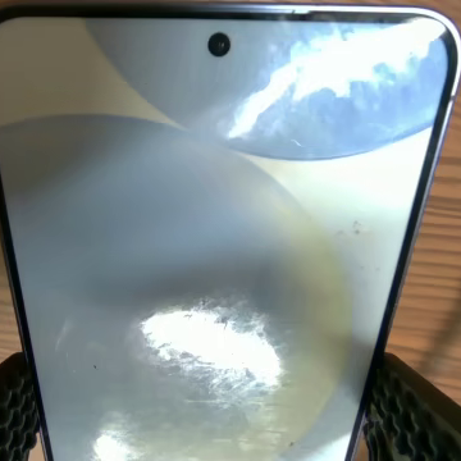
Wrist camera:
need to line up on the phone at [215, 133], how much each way Right by 0.5 centimeters, up by 5.7 centimeters
